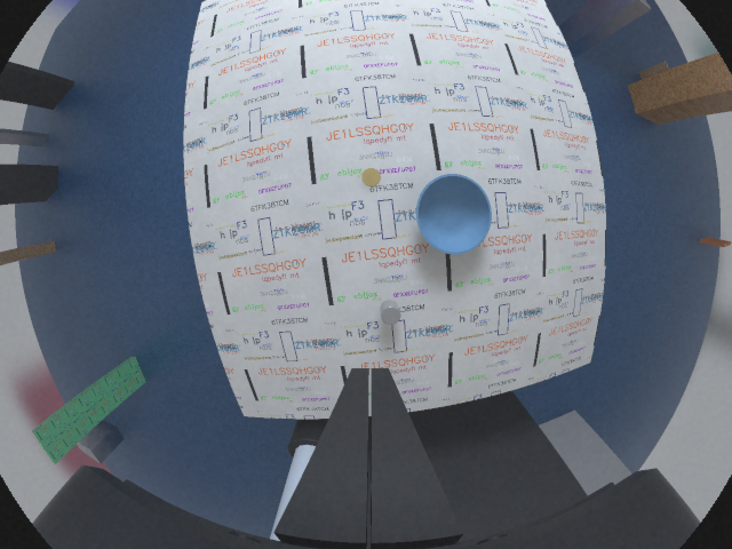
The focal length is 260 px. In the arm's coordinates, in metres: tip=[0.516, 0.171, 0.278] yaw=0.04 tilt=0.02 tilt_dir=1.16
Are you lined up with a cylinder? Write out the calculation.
Cylinder: at (390, 312)
Going straight down, the gripper lands at: (369, 266)
Offset right in the picture ≈ 0.028 m
Offset up in the picture ≈ -0.055 m
Picture right, in the arm's axes = (cos(yaw), sin(yaw)) = (cos(0.04), sin(0.04)) = (0.999, 0.040)
Picture up, in the arm's axes = (-sin(yaw), cos(yaw)) = (-0.040, 0.999)
Move = offset right × picture right + offset up × picture up = 0.028 × (0.999, 0.040) + (-0.055) × (-0.040, 0.999) = (0.030, -0.054) m
New position = tip + move = (0.516, 0.171) + (0.030, -0.054) = (0.546, 0.117) m
Distance to move = √(0.030² + (-0.054)²) = 0.062 m
Lined up (within 0.02 m)? 0.062 ≥ 0.02, so no
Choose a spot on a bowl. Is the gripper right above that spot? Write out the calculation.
Bowl: at (453, 214)
Going straight down, the gripper lands at: (369, 266)
Offset right in the picture ≈ 0.113 m
Offset up in the picture ≈ 0.073 m
Picture right, in the arm's axes = (cos(yaw), sin(yaw)) = (cos(0.04), sin(0.04)) = (0.999, 0.040)
Picture up, in the arm's axes = (-sin(yaw), cos(yaw)) = (-0.040, 0.999)
Move = offset right × picture right + offset up × picture up = 0.113 × (0.999, 0.040) + 0.073 × (-0.040, 0.999) = (0.110, 0.077) m
New position = tip + move = (0.516, 0.171) + (0.110, 0.077) = (0.626, 0.248) m
Distance to move = √(0.110² + 0.077²) = 0.134 m
Lined up (within 0.02 m)? 0.134 ≥ 0.02, so no
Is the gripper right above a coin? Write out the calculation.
Coin: at (371, 176)
Going straight down, the gripper lands at: (369, 266)
Offset right in the picture ≈ 0.003 m
Offset up in the picture ≈ 0.119 m
Picture right, in the arm's axes = (cos(yaw), sin(yaw)) = (cos(0.04), sin(0.04)) = (0.999, 0.040)
Picture up, in the arm's axes = (-sin(yaw), cos(yaw)) = (-0.040, 0.999)
Move = offset right × picture right + offset up × picture up = 0.003 × (0.999, 0.040) + 0.119 × (-0.040, 0.999) = (-0.002, 0.119) m
New position = tip + move = (0.516, 0.171) + (-0.002, 0.119) = (0.514, 0.290) m
Distance to move = √((-0.002)² + 0.119²) = 0.119 m
Lined up (within 0.02 m)? 0.119 ≥ 0.02, so no
